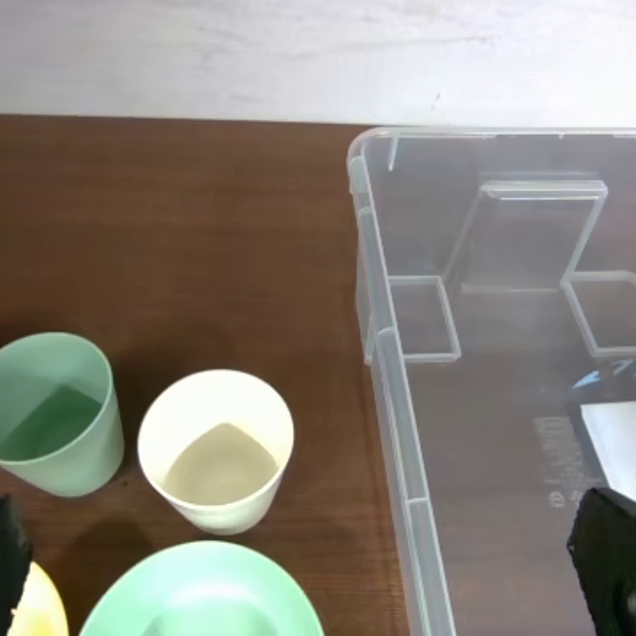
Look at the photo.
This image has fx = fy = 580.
Determine the lateral and vertical displacement of the end effector required to align it with the mint green bowl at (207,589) in the end effector's frame. No need to be exact.
That's 53 millimeters left and 199 millimeters down.
After going 330 millimeters forward, am I still short of the mint green bowl?
No.
